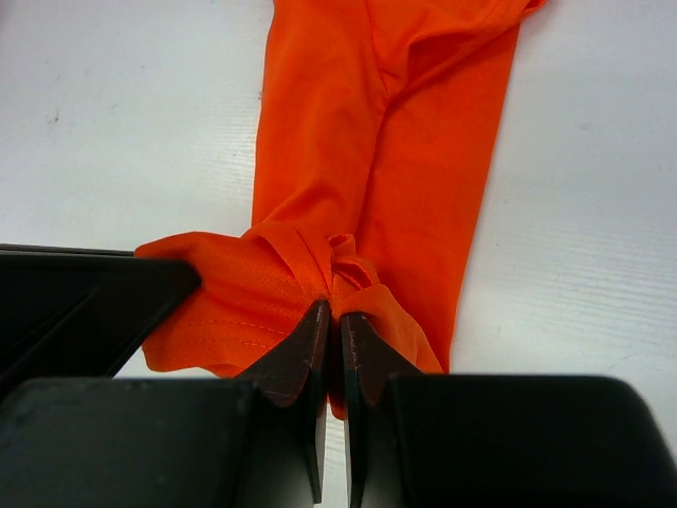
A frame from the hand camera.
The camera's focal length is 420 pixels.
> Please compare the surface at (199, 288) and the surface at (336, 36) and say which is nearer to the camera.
The surface at (199, 288).
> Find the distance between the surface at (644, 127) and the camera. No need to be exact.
23 cm.
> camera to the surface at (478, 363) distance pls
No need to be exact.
25 cm.
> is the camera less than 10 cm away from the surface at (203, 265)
No.
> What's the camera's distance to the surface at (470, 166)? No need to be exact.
25 cm.
